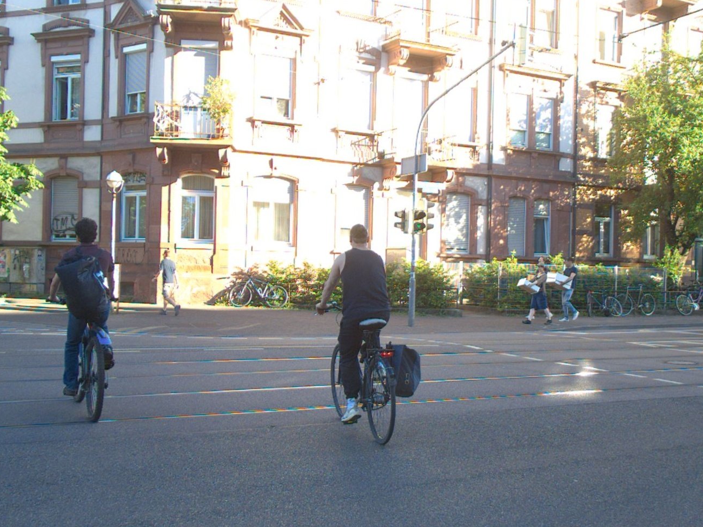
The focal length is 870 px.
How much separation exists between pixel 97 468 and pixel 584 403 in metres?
5.45

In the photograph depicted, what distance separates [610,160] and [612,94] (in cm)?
245

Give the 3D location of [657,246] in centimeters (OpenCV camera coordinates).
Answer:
(1252, -66, 3511)

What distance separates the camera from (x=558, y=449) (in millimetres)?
7151

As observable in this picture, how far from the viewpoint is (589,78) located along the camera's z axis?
33.0 metres

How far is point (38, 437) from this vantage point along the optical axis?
712 centimetres

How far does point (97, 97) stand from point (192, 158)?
178 inches

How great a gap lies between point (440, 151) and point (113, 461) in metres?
23.9

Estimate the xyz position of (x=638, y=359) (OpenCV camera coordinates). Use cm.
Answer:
(497, 158, 1487)

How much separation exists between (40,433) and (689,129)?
25257 millimetres

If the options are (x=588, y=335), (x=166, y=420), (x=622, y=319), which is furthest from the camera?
(x=622, y=319)

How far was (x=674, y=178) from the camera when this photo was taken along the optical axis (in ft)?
98.3

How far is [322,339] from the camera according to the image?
17.9 meters

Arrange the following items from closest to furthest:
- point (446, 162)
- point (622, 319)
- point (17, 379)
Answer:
point (17, 379), point (622, 319), point (446, 162)

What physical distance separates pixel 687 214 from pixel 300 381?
22021 millimetres

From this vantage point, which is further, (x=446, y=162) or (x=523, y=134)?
(x=523, y=134)

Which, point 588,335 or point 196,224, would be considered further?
point 196,224

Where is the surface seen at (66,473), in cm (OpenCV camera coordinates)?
(-187, 132, 584)

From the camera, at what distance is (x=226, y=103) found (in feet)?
84.6

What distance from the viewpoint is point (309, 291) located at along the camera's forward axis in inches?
1032

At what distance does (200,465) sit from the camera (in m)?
6.20

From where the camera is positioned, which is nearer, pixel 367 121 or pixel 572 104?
pixel 367 121

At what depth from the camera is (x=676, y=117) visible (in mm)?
28222
